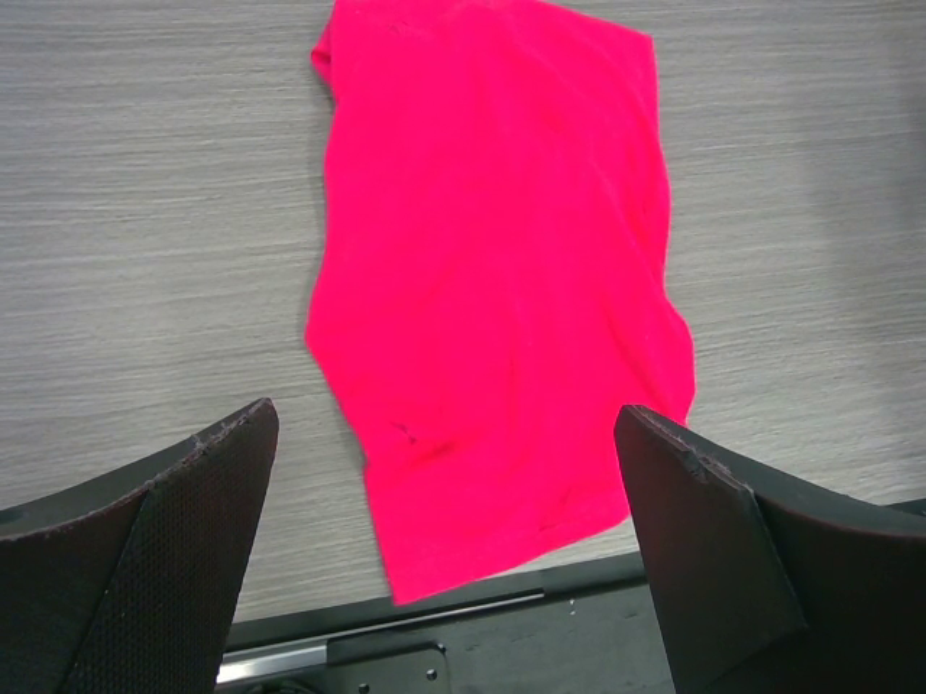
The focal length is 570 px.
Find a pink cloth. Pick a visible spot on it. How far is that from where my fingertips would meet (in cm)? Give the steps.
Where the fingertips would meet: at (451, 419), depth: about 14.9 cm
Pink cloth: at (489, 317), depth: about 37.2 cm
Forward = object depth - fingertip depth = 37.2 - 14.9 = 22.3 cm
Right of the fingertips: about 2.0 cm
Down from the fingertips: about -4.0 cm
Distance = sqrt(forward^2 + right^2 + down^2) = sqrt(22.3^2 + 2.0^2 + (-4.0)^2) = 22.7 cm
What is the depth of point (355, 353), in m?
0.359
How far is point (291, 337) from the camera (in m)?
0.363
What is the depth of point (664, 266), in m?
0.406
